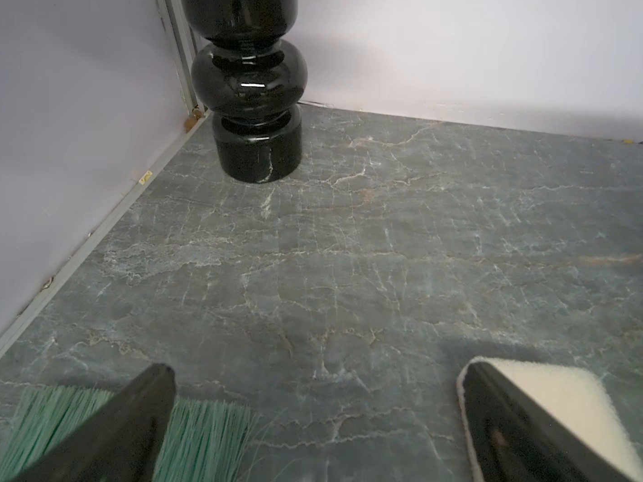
Which is nearer the fingertip pads, the sponge @ (543, 428) or the green brush @ (208, 426)?
the sponge

